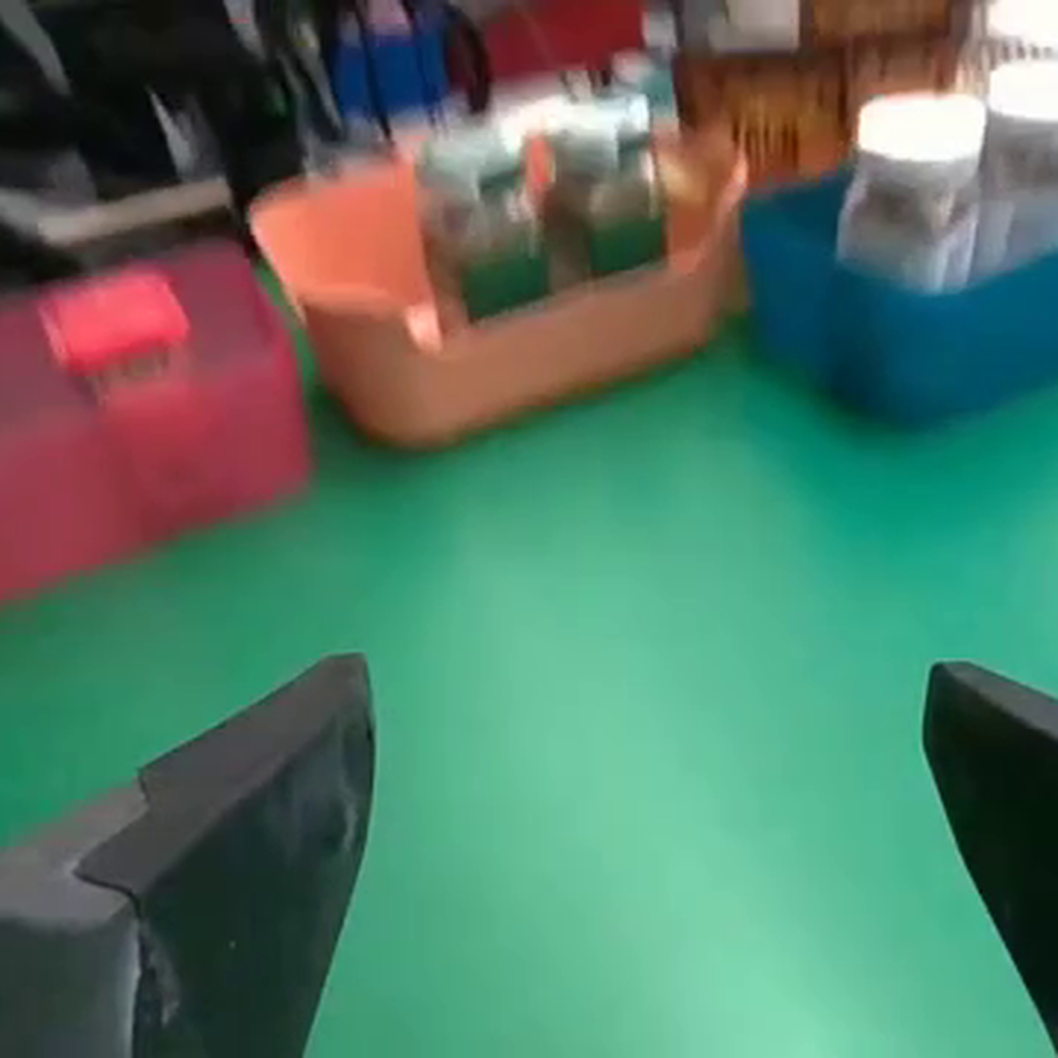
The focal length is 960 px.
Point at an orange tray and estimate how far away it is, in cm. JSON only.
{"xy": [427, 386], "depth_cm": 38.4}
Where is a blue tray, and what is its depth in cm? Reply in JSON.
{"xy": [918, 354], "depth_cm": 36.0}
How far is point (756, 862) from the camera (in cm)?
25.0
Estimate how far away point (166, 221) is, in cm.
63.1
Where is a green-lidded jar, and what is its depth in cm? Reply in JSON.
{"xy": [486, 254], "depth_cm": 38.0}
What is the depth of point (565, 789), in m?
0.274
